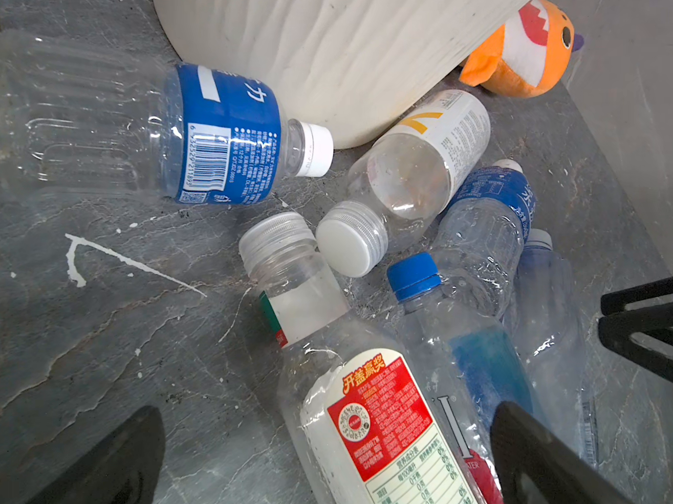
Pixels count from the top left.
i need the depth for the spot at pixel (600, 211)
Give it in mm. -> 503
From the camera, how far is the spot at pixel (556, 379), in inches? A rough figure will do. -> 9
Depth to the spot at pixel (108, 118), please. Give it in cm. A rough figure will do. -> 13
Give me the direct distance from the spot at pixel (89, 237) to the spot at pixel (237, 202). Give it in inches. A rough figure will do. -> 3
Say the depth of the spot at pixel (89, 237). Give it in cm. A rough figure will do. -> 16
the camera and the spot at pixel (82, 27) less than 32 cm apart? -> yes
